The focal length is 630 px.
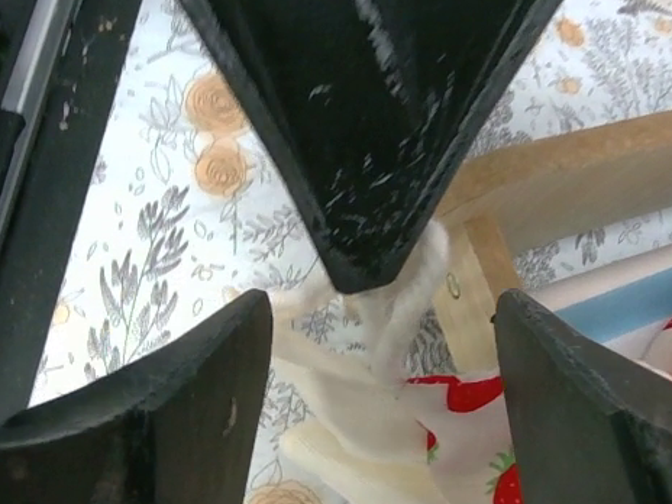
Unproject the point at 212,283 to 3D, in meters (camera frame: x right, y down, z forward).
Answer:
(-0.059, 0.015, 0.310)

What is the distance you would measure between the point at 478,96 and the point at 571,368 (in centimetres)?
4.4

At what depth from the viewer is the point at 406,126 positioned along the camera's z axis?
3.74 inches

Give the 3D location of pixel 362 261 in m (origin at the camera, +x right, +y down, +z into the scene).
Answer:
(0.005, 0.002, 0.115)

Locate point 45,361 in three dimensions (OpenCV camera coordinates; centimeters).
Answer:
(-12.6, 4.8, 28.6)

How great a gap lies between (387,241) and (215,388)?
1.51 inches

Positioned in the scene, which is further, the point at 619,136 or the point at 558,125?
the point at 558,125

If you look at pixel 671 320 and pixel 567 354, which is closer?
pixel 567 354

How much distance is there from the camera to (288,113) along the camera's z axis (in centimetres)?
8.8

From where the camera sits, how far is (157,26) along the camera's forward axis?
0.35 m

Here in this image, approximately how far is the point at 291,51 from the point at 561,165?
0.429 ft

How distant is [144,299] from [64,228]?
56 mm

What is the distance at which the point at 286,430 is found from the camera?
0.29 metres

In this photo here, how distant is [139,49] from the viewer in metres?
0.34

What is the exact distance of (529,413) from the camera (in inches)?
4.40

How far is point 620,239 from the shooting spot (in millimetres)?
357

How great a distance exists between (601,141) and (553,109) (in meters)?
0.21

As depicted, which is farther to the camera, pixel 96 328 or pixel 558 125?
pixel 558 125

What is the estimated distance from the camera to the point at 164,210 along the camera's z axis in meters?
0.32

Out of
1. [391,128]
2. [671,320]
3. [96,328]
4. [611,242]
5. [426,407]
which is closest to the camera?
[391,128]

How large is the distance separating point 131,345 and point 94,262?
0.143 ft

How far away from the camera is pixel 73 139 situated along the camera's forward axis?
333 mm

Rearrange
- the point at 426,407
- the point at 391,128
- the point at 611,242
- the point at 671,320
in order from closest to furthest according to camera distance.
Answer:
1. the point at 391,128
2. the point at 426,407
3. the point at 671,320
4. the point at 611,242
